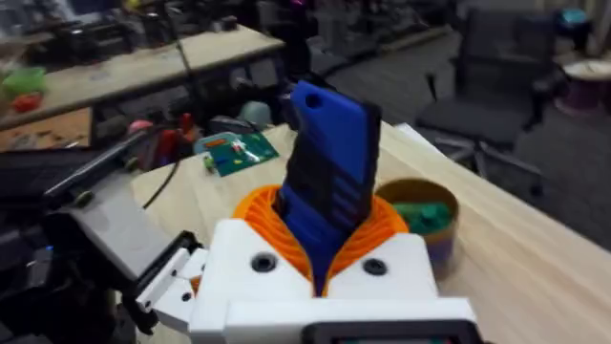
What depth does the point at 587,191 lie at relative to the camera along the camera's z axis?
2.034 meters

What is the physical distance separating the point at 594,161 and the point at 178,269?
272.7 centimetres

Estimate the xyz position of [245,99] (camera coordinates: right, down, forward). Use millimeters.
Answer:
(-433, -458, 2370)

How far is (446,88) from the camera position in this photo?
3.145 metres

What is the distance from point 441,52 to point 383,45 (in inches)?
25.83

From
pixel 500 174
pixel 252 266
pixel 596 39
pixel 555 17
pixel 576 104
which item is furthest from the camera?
pixel 596 39

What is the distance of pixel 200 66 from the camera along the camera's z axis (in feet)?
7.037

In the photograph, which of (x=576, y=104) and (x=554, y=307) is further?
(x=576, y=104)

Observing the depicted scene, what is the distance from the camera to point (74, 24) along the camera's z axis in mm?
3385

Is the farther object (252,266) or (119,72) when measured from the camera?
(119,72)

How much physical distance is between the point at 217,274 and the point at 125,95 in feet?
7.281

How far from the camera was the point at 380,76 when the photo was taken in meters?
3.579

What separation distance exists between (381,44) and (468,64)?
226.1 cm

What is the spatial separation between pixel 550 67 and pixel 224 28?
7.374 feet

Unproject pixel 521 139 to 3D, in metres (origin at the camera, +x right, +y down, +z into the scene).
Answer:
(1.560, -0.208, 2.569)

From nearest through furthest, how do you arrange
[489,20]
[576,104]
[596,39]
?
[489,20], [576,104], [596,39]

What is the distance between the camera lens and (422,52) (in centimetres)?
403.4

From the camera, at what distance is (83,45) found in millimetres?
3157

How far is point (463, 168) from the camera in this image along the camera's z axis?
2.530 ft

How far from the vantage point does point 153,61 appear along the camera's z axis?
2.439 meters

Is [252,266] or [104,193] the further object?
[104,193]

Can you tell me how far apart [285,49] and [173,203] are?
190.4cm

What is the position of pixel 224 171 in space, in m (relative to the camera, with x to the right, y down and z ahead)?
(-0.217, 0.011, 0.893)
